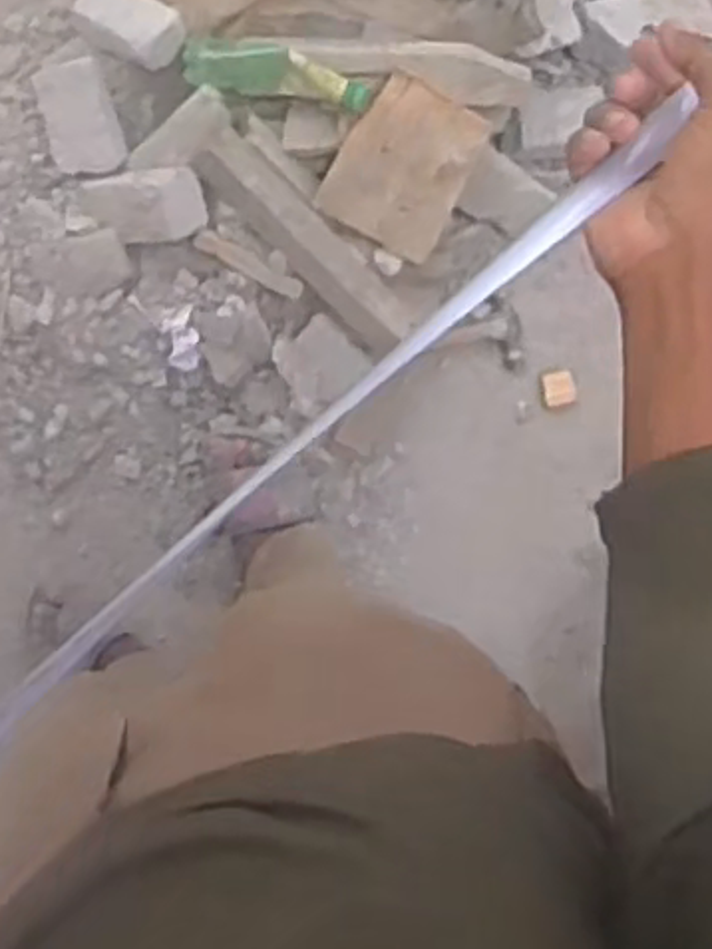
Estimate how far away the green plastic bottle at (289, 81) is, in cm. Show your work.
Opposite edges: (181, 60), (372, 86)
True size ≈ 22.4 cm
Size in pixels = sqrt((372 - 181)^2 + (86 - 60)^2) = 193 px
Focal length ≈ 1150 px
Depth = focal length * true size / size in pixels = 1150 * 22.4 / 193 = 133.5 cm
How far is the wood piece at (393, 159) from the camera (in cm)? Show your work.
Opposite edges: (444, 96), (364, 239)
True size ≈ 19.0 cm
Size in pixels = sqrt((444 - 364)^2 + (239 - 96)^2) = 164 px
Depth = focal length * true size / size in pixels = 1150 * 19.0 / 164 = 133.2 cm
